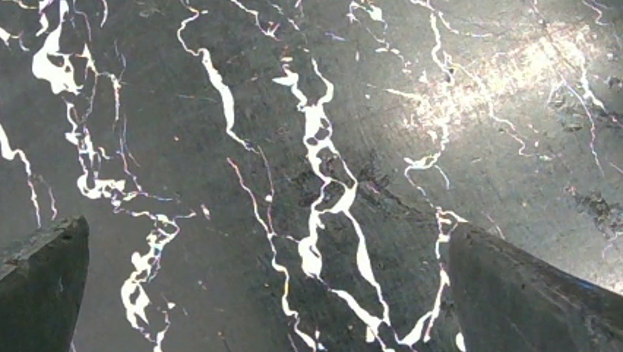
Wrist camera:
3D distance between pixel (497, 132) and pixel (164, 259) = 7.5 inches.
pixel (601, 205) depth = 11.9 inches.
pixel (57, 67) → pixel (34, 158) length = 2.2 inches.
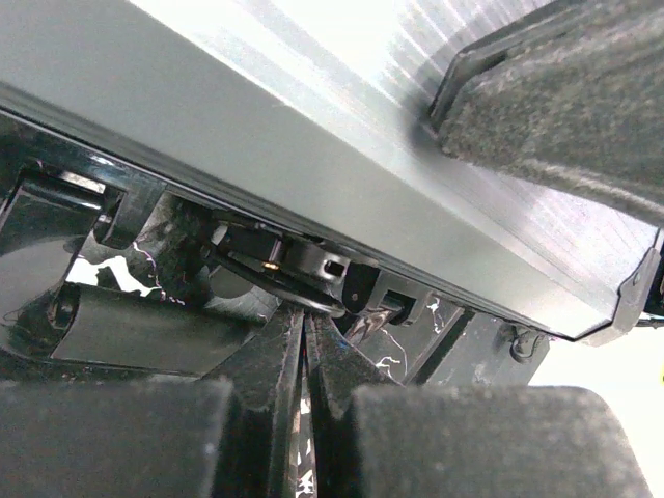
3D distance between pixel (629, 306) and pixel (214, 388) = 7.9 inches.
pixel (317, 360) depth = 3.5 inches.
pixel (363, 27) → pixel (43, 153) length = 2.7 inches.
